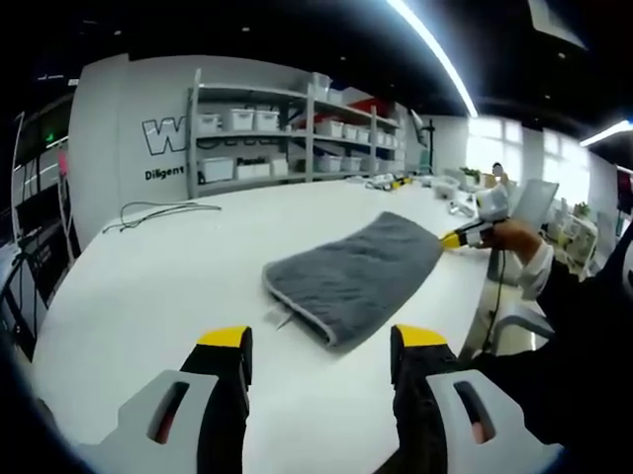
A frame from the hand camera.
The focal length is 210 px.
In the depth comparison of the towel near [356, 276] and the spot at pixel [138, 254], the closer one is the towel near [356, 276].
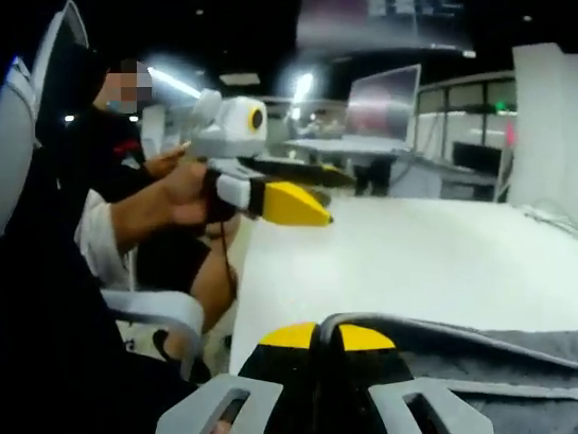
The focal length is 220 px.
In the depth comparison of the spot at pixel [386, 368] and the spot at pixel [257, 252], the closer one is the spot at pixel [386, 368].
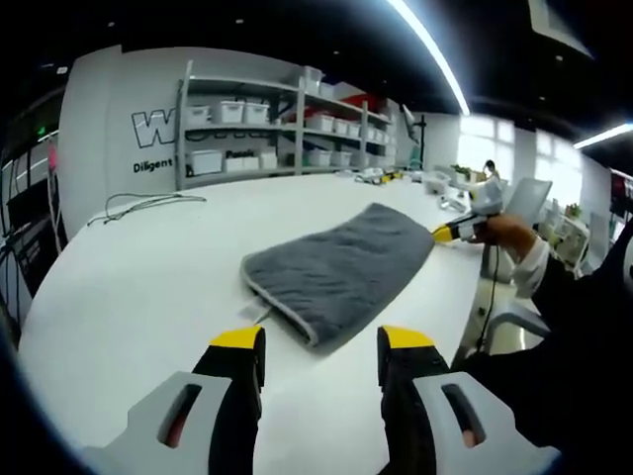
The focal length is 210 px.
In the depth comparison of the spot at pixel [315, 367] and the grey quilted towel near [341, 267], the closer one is the spot at pixel [315, 367].
